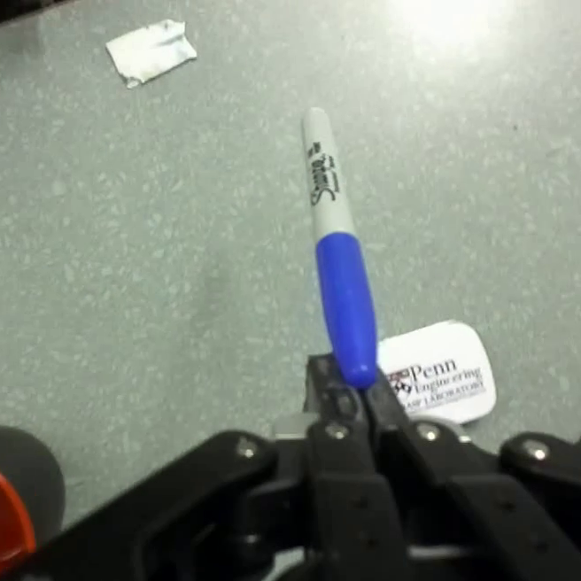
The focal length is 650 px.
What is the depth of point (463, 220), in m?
0.332
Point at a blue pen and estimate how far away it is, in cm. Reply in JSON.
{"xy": [346, 295], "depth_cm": 16.4}
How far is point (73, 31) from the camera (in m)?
0.333
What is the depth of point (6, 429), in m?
0.322
